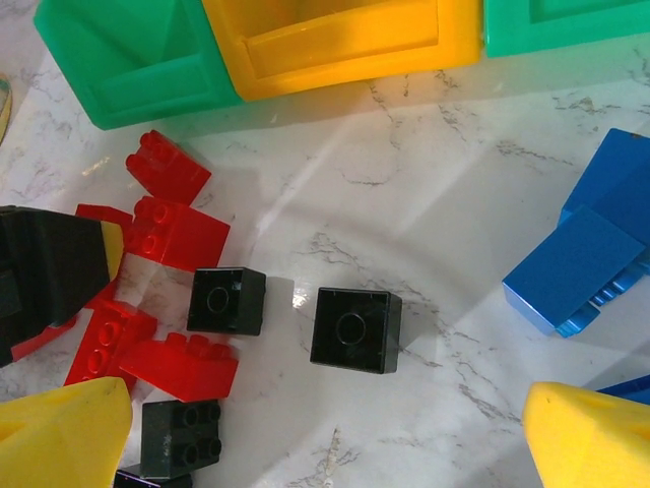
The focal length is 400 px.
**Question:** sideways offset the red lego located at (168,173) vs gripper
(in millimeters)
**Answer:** left by 96 mm

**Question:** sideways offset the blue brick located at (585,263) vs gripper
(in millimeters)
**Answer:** right by 71 mm

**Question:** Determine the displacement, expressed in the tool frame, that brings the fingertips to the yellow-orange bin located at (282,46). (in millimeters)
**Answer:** left by 22 mm, up by 80 mm, forward by 139 mm

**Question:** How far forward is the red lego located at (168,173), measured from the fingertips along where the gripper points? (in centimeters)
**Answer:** ~16.5 cm

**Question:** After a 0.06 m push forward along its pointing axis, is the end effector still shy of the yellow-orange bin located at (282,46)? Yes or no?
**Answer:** yes

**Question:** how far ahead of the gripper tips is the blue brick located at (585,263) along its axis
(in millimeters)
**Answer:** ~29 mm

